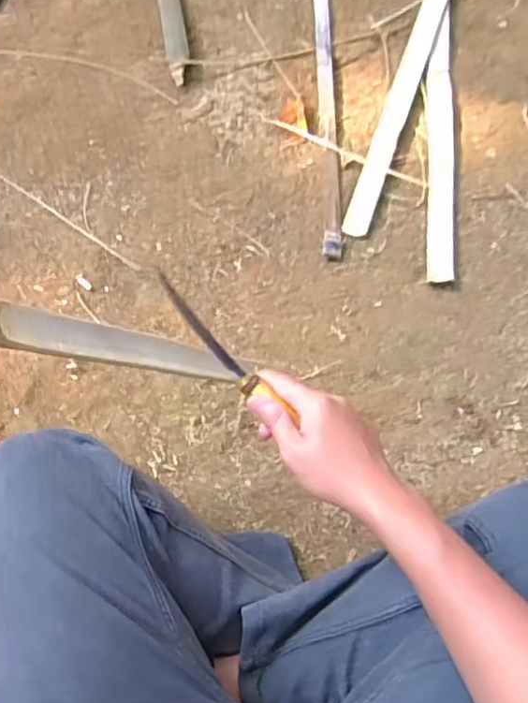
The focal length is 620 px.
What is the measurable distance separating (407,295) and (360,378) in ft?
0.498

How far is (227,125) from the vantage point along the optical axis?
1104 mm

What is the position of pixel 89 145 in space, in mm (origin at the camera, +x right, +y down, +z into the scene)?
(-295, -321, 1072)

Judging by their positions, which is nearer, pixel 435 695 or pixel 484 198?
pixel 435 695

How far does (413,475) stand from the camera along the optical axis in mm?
814

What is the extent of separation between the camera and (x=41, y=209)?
1.010 m

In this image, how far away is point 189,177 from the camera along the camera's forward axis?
1040 millimetres

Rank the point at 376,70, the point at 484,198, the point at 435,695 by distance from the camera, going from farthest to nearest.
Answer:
the point at 376,70, the point at 484,198, the point at 435,695

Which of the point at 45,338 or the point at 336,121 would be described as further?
the point at 336,121

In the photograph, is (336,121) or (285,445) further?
(336,121)

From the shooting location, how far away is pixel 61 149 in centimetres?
106.9

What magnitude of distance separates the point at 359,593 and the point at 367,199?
616mm

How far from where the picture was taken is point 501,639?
416mm

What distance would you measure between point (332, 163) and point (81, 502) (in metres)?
0.712

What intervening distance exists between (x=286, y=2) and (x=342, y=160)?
38.4 cm

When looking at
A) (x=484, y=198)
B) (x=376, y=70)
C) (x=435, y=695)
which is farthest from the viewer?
(x=376, y=70)

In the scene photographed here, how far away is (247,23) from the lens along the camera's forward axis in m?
1.216

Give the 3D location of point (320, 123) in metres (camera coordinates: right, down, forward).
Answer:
(0.079, -0.344, 1.094)

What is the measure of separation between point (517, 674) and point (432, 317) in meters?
0.581

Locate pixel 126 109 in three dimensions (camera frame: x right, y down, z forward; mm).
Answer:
(-237, -384, 1103)

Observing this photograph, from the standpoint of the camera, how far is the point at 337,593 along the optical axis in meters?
0.613

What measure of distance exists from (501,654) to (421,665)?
0.090m

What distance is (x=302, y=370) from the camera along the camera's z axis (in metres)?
0.885
